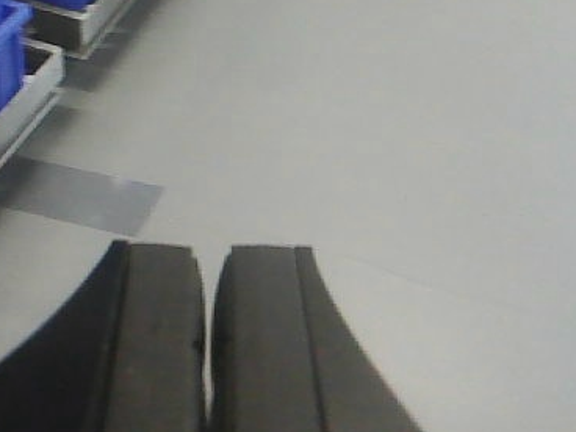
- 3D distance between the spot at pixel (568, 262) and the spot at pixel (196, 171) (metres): 0.69
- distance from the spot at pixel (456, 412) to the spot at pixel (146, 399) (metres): 1.16
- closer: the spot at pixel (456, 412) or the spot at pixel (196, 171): spot at pixel (456, 412)
